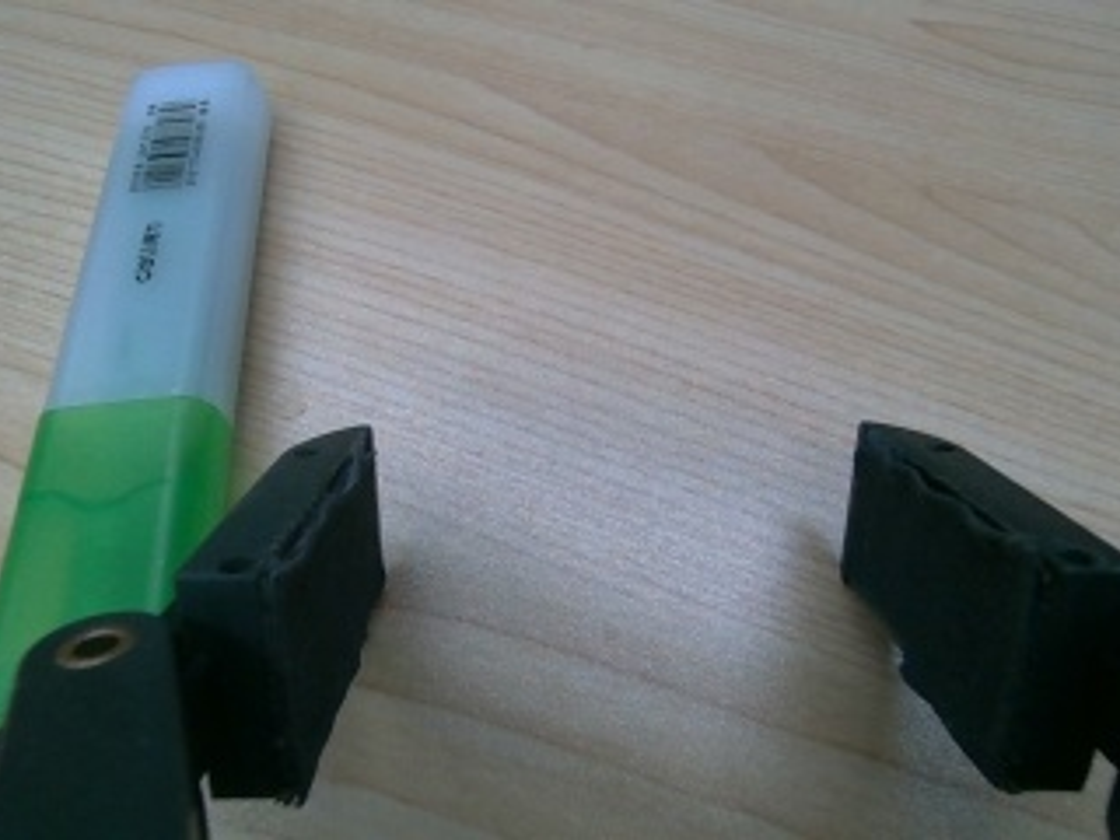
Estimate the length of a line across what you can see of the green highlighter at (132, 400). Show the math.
Physical size ~ 2.5 cm
Opposite edges: (54, 380), (233, 427)
Size in pixels = sqrt((233 - 54)**2 + (427 - 380)**2) = 185 px
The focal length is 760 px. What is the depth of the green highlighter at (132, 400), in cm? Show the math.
Distance from the camera = focal length * physical size / size in pixels = 760 * 2.5 / 185 = 10.3 cm
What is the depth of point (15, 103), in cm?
15.9
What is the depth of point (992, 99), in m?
0.16
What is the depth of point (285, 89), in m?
0.16
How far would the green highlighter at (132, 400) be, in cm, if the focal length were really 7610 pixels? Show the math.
Distance from the camera = focal length * physical size / size in pixels = 7610 * 2.5 / 185 = 102.8 cm
